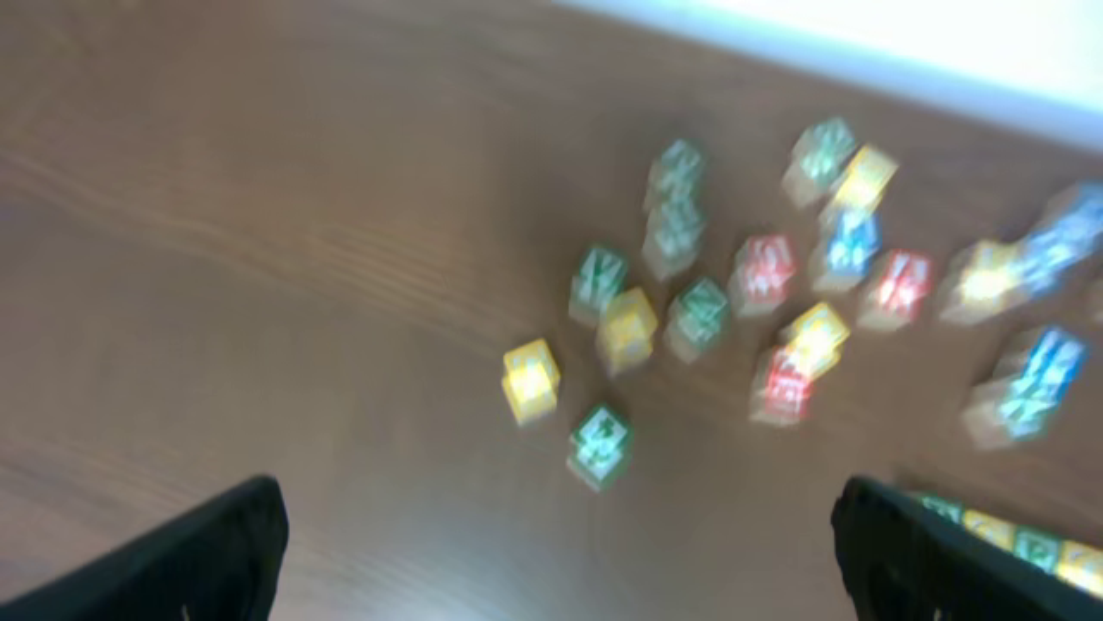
Operator: Quick check: the cube located at (598,278) wider than 1 cm? Yes or no?
Robot: yes
Operator: How far does the cube located at (598,278) extend at its longest? No need to be exact.
Robot: roughly 6 cm
Operator: Does the wooden block located at (764,269) surpass 2 cm in width? Yes or no?
Robot: yes
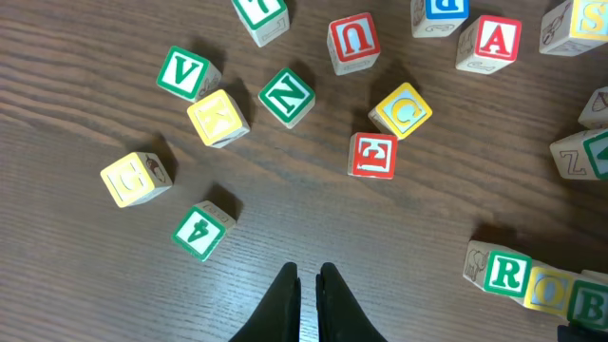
Operator: Quick check: the red-edged block located at (372,156) wider than 7 cm? Yes or no?
Robot: no
